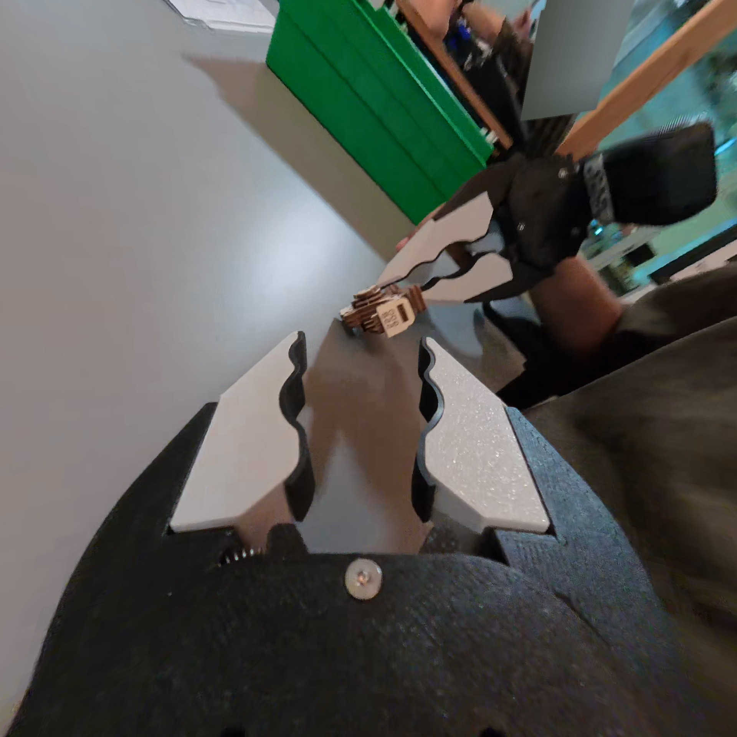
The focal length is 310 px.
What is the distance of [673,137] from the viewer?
13.5 centimetres

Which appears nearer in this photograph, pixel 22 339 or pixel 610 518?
pixel 610 518

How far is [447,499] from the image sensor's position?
0.069 m

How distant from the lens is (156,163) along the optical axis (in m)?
0.189

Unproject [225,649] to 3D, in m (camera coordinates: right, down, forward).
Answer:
(-0.020, 0.039, 0.043)

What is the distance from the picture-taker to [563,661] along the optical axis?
0.138 ft

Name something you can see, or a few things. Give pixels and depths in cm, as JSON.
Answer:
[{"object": "green ribbed plastic bin", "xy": [370, 99], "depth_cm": 33.3}, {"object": "wooden model", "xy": [380, 309], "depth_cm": 19.2}, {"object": "smooth grey table", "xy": [139, 239], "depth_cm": 16.0}]

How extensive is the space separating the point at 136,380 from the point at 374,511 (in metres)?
0.133

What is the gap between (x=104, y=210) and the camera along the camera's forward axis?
0.154 metres

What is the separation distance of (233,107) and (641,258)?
503.1 centimetres

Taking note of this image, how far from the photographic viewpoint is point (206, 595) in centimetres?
4.8

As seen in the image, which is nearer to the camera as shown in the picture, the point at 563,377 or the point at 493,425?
the point at 493,425

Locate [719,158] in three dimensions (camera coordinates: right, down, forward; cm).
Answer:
(371.1, -222.1, 326.8)

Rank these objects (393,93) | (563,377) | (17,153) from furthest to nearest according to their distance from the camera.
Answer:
(563,377) → (393,93) → (17,153)

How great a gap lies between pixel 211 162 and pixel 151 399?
183 mm

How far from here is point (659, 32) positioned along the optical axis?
135.22 inches

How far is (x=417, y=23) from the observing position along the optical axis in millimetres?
1203

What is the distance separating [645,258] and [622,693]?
517.1 centimetres
